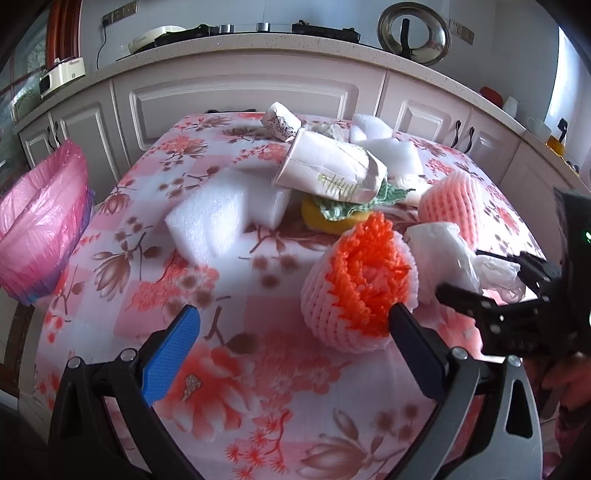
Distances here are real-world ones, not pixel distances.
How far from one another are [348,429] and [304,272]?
0.133 meters

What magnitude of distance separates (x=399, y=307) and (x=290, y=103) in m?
0.536

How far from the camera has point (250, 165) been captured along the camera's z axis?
298 mm

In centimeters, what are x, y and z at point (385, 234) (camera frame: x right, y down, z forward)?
(5.7, -0.5, 13.6)

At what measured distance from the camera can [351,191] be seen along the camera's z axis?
18.7 centimetres

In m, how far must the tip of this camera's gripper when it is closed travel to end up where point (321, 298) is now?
0.016

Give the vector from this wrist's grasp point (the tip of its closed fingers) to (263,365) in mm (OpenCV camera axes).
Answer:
(-22, 50, 10)

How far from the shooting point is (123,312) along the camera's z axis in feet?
0.484

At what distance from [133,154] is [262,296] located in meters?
0.698

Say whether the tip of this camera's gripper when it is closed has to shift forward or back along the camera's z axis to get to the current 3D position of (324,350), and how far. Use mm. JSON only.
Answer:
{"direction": "forward", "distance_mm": 21}

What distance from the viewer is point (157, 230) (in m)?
0.209

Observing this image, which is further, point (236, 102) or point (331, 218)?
point (236, 102)

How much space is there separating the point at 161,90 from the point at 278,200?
544mm

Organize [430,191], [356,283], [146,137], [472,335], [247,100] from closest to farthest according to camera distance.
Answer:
[356,283], [472,335], [430,191], [247,100], [146,137]

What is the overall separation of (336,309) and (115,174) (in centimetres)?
85.9

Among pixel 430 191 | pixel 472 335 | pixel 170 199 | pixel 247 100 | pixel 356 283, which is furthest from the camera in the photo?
pixel 247 100

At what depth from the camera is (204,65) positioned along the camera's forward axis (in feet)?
1.263

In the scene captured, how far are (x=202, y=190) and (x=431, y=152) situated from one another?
1.702 feet

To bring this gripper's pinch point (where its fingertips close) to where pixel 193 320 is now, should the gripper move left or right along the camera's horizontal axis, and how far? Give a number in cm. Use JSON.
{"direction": "left", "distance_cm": 5.1}

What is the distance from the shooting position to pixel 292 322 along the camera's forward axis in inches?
6.46

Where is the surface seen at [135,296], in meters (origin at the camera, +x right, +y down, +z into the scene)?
(-0.139, 0.046, 0.160)

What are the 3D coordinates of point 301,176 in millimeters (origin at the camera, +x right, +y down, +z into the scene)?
(5, -52, 174)

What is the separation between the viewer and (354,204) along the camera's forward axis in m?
0.197

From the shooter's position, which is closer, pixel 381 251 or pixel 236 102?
pixel 381 251

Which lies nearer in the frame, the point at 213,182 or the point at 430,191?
the point at 213,182

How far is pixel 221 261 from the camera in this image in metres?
0.194

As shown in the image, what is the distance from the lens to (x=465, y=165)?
0.441m
